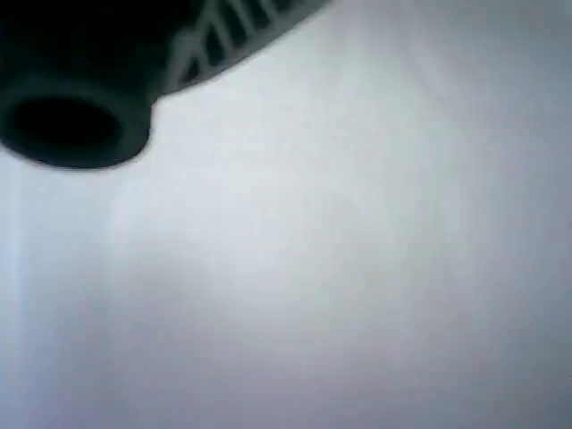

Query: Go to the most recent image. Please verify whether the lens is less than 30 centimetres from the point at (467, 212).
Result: yes
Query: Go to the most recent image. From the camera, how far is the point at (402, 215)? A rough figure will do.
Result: Roughly 18 centimetres.
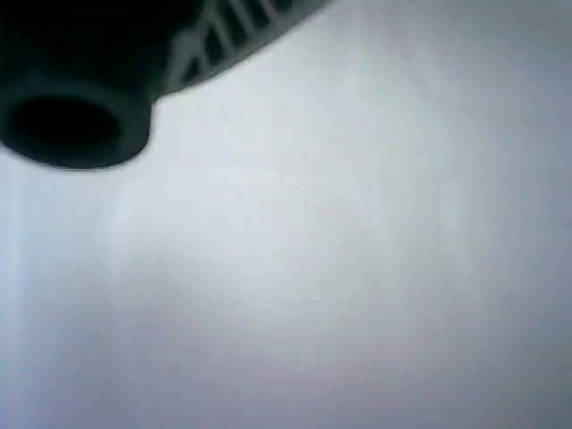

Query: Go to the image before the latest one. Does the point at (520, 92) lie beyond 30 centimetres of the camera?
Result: no
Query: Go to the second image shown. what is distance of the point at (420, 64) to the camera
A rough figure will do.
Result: 15 centimetres or so.
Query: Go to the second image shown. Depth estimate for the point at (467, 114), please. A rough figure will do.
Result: That's 16 centimetres.
